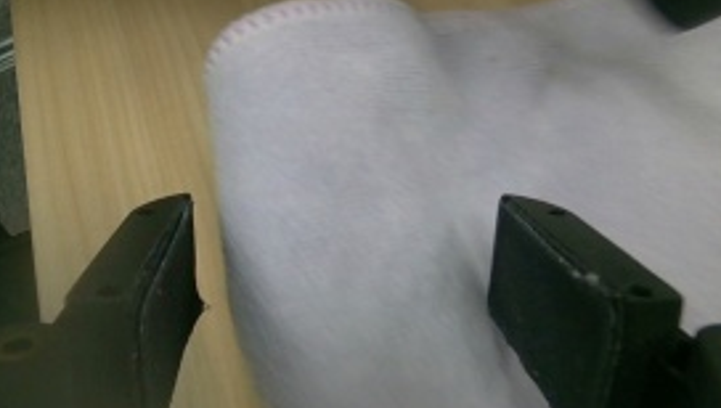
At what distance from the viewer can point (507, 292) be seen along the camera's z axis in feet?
0.305

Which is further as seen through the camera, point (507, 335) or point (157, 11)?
point (157, 11)

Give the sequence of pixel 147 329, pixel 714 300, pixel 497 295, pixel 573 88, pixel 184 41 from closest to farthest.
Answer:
pixel 147 329 → pixel 497 295 → pixel 714 300 → pixel 573 88 → pixel 184 41

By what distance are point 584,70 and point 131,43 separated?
139mm

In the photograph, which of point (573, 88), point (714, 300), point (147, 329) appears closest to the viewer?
point (147, 329)

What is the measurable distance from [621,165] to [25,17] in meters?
0.203

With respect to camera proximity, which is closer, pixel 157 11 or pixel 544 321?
pixel 544 321

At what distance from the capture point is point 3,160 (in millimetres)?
1104

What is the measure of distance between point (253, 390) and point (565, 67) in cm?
11.5

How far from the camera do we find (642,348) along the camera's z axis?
0.070 m

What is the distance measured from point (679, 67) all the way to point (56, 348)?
0.157 metres

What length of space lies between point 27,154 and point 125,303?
123mm

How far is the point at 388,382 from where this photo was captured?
0.302ft

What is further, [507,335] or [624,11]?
[624,11]

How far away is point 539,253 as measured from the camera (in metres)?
0.084

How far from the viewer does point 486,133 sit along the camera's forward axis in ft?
0.496

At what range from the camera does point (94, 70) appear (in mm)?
181

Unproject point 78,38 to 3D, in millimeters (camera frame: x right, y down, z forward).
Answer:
(-98, -58, 190)

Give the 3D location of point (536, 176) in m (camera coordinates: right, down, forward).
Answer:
(0.039, -0.006, 0.136)

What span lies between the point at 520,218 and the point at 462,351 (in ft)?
0.082

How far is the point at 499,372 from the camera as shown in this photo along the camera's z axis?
9.9 centimetres

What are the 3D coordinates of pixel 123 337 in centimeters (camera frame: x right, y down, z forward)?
(-3.0, 1.7, 7.0)

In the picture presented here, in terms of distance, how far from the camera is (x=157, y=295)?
0.079 m
